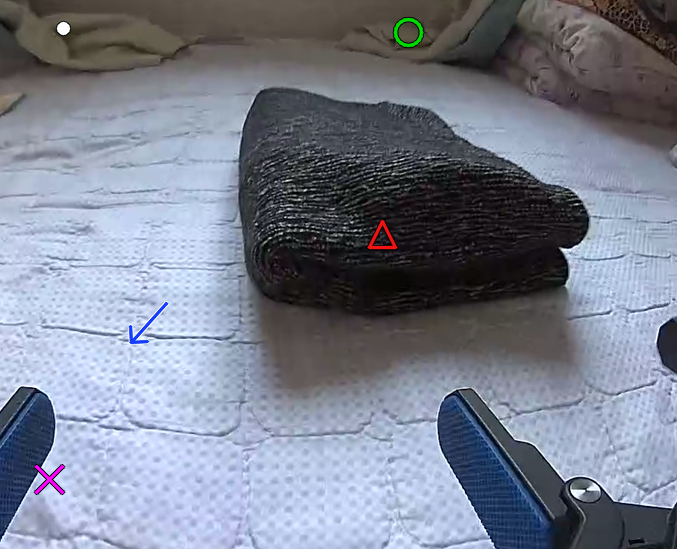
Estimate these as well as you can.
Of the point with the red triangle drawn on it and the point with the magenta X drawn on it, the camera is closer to the point with the magenta X drawn on it.
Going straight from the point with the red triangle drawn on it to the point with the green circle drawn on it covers 0.97 m.
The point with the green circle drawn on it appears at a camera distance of 1.04 m.
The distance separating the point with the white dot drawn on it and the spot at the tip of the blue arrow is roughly 0.90 m.
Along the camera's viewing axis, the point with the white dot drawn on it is 0.77 m out.
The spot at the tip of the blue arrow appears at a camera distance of 0.25 m.
